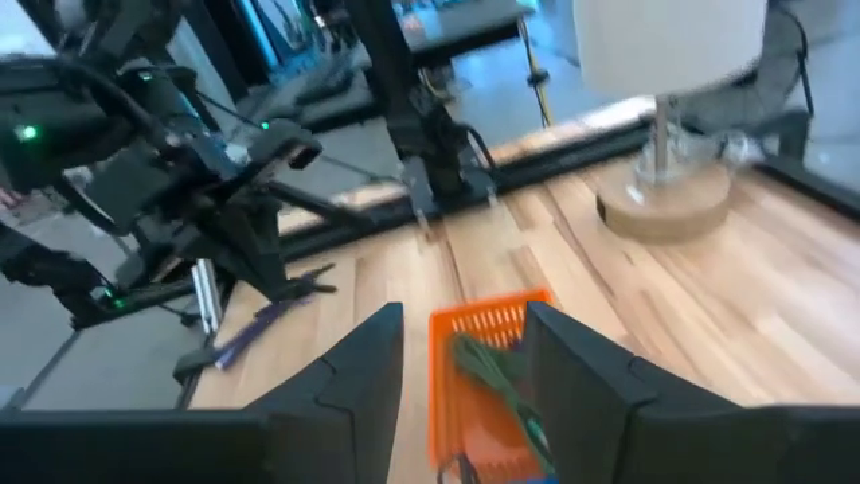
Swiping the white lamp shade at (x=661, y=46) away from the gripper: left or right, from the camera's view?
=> Right
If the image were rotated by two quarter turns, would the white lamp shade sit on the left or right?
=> Left
